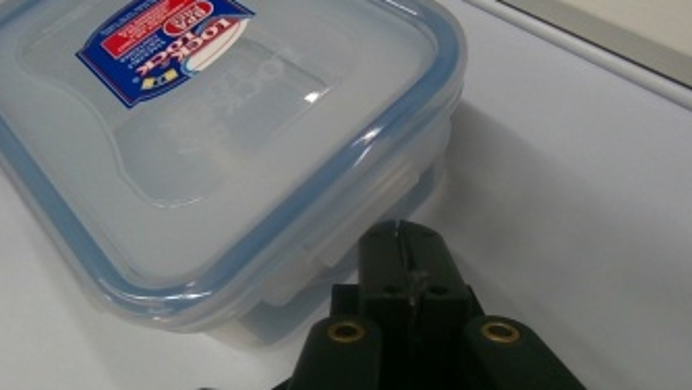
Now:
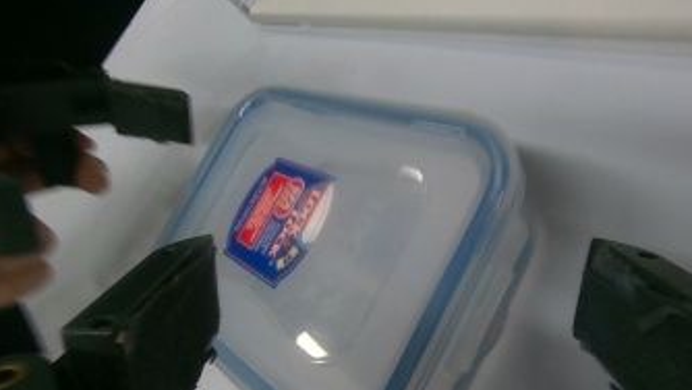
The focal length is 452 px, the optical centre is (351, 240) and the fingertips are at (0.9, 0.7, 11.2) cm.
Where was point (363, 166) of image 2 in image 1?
[293, 12]
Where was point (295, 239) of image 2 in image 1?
[178, 62]
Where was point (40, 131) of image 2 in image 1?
out of view
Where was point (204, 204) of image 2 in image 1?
out of view
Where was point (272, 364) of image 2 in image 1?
[88, 191]
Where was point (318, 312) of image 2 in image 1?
[175, 147]
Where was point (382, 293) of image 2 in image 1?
[265, 146]
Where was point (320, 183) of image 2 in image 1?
[233, 14]
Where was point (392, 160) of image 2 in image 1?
[329, 16]
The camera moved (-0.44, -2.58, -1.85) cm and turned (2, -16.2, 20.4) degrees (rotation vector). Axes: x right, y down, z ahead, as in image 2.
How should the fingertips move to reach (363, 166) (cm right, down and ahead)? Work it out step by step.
Same point in image 1: (293, 12)
Lens distortion: small
With the camera's turn undone = (293, 12) rotated by (-2, 16.2, -20.4) degrees = (348, 46)
Disparity in y = 46 - 166 = -120 px
Pixels from centre = 46 - 240 = -194 px
Depth = (focal length × move down - pixels from centre × move ahead) / disparity = (452 × (-2.58) - (-194) × (-1.85)) / (-120) = (-1166.16 - 358.9) / (-120) = -1525.06 / (-120) = 12.7 cm
Right of the camera = (x - centre x) × depth / focal length = (363 - 351) × 12.7 / 452 = 0.3 cm
Down from the camera = (y - centre y) × depth / focal length = (166 - 240) × 12.7 / 452 = -2.1 cm
Offset = (right, down, depth) - fingertips = (0.3, -2.1, 12.7) - (0.9, 0.7, 11.2) = (-0.6, -2.8, 1.5) cm
Between the fingers? no
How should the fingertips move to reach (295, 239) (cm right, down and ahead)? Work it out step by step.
Same point in image 1: (178, 62)
Lens distortion: small
With the camera's turn undone = (178, 62) rotated by (-2, 16.2, -20.4) degrees = (269, 136)
Disparity in y = 136 - 239 = -103 px
Pixels from centre = 136 - 240 = -104 px
Depth = (focal length × move down - pixels from centre × move ahead) / disparity = (452 × (-2.58) - (-104) × (-1.85)) / (-103) = (-1166.16 - 192.4) / (-103) = -1358.56 / (-103) = 13.2 cm
Right of the camera = (x - centre x) × depth / focal length = (295 - 351) × 13.2 / 452 = -1.6 cm
Down from the camera = (y - centre y) × depth / focal length = (239 - 240) × 13.2 / 452 = 0.0 cm
Offset = (right, down, depth) - fingertips = (-1.6, 0.0, 13.2) - (0.9, 0.7, 11.2) = (-2.5, -0.7, 2.0) cm
Between the fingers? no
